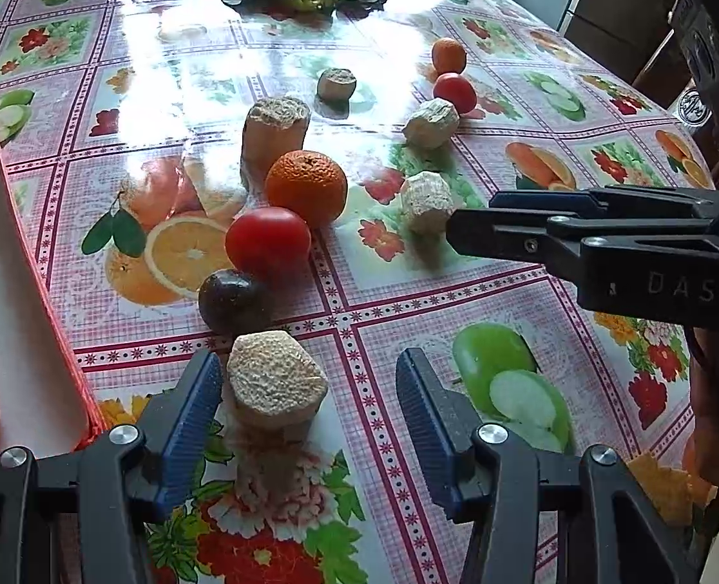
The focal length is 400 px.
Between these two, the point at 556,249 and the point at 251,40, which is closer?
the point at 556,249

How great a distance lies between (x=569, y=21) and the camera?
1.06m

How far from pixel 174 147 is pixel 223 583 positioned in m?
0.20

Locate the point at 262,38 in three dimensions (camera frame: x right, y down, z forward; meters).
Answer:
(-0.077, -0.213, 0.277)

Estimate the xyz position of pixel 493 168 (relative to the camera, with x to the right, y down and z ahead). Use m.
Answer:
(0.092, -0.080, 0.247)

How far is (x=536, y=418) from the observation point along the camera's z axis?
0.15 metres

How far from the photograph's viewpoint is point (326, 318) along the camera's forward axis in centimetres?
15.7

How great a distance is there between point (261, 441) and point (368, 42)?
1.114 ft

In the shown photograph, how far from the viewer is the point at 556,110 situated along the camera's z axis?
12.98 inches

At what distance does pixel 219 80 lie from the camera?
0.756 feet

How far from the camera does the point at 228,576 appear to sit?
97 mm

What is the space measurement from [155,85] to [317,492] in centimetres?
25.7

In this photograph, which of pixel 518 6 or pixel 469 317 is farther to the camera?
pixel 518 6

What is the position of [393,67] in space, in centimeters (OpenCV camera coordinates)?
(3.3, -18.7, 29.7)

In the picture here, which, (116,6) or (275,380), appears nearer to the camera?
(275,380)

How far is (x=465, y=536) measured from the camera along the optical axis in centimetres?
12.1

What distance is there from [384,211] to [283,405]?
4.76 inches

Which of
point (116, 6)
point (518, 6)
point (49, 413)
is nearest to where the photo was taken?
point (49, 413)

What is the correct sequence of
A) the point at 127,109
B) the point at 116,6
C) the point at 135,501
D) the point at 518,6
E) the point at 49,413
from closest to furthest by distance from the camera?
the point at 135,501 < the point at 49,413 < the point at 127,109 < the point at 116,6 < the point at 518,6

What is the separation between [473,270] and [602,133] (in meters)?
0.27

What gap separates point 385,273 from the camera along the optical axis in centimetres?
17.5

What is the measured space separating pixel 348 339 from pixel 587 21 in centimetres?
161.3

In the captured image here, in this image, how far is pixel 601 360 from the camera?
181mm
